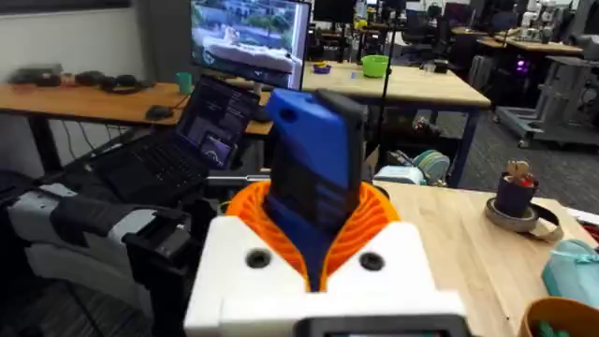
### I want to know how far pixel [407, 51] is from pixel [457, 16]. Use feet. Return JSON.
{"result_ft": 3.3}

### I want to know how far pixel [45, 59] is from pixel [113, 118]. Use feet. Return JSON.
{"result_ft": 3.9}

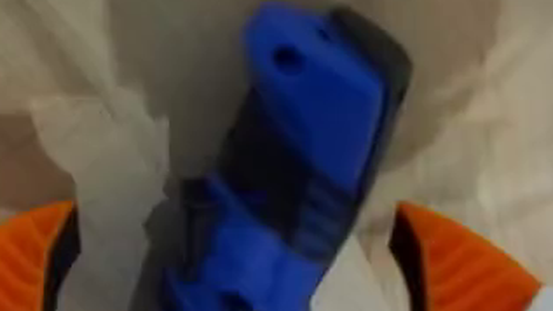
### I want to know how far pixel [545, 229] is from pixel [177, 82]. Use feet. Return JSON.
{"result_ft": 0.5}

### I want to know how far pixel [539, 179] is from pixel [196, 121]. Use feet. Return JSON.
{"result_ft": 0.4}

